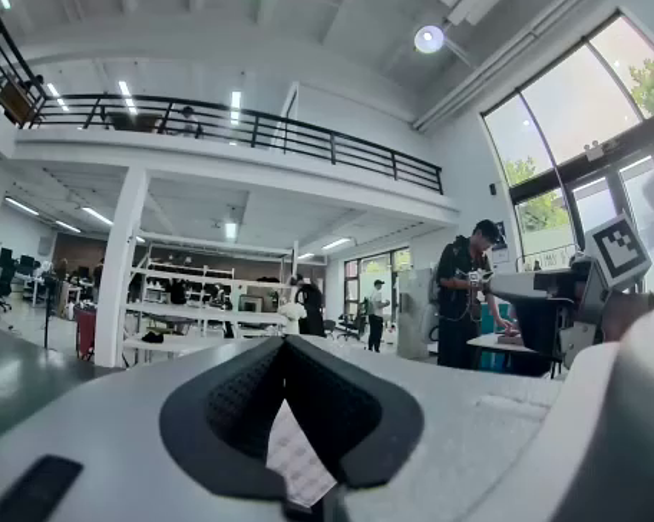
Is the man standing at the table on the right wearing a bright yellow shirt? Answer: No, his shirt is dark.
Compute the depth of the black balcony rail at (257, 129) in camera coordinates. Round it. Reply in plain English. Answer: Depth: 2.7 m.
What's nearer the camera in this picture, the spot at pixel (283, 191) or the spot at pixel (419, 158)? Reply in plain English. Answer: The nearer one is the spot at pixel (283, 191).
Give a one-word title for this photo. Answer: Workshop
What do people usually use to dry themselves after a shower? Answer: A towel
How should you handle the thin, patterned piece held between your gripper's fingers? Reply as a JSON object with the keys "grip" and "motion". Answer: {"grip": "light but steady, so it doesn't crease or slip", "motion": "slow and smooth, without bending it"}
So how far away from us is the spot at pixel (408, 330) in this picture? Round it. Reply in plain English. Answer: 4.5 m.
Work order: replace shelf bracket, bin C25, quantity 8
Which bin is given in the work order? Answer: C25
